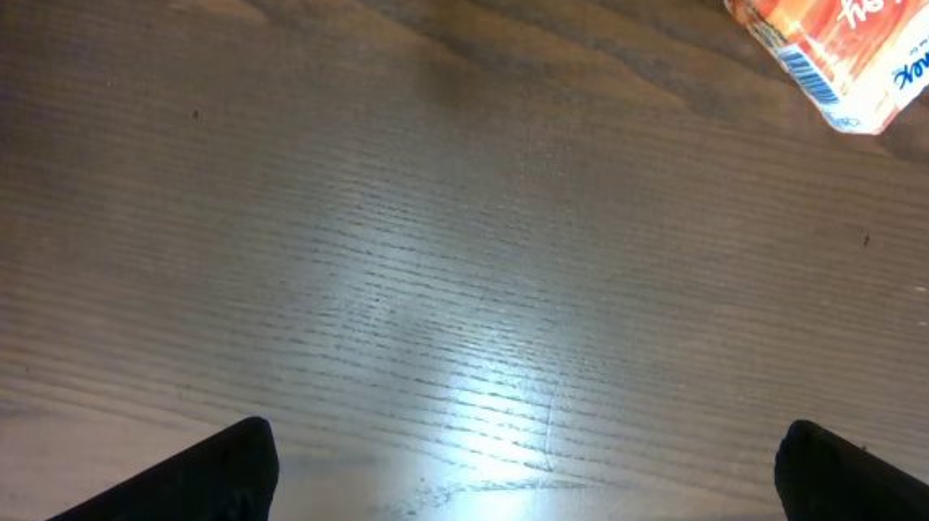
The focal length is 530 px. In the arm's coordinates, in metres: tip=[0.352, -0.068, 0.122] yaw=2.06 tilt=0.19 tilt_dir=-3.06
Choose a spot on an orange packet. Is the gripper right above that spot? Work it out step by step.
Orange packet: pixel (864, 31)
Going straight down, the gripper lands at: (497, 252)
Error right in the image ≈ 0.122 m
Error up in the image ≈ 0.086 m
Image right, in the arm's axes = (cos(yaw), sin(yaw)) = (cos(2.06), sin(2.06)) = (-0.470, 0.883)
Image up, in the arm's axes = (-sin(yaw), cos(yaw)) = (-0.883, -0.470)
Move = error right * image right + error up * image up = 0.122 * (-0.470, 0.883) + 0.086 * (-0.883, -0.470) = (-0.133, 0.067) m
Target = tip + move = (0.352, -0.068) + (-0.133, 0.067) = (0.219, -0.001) m
Length of the move = sqrt((-0.133)^2 + 0.067^2) = 0.149 m
Lined up (within 0.02 m)? 0.149 >= 0.02, so no
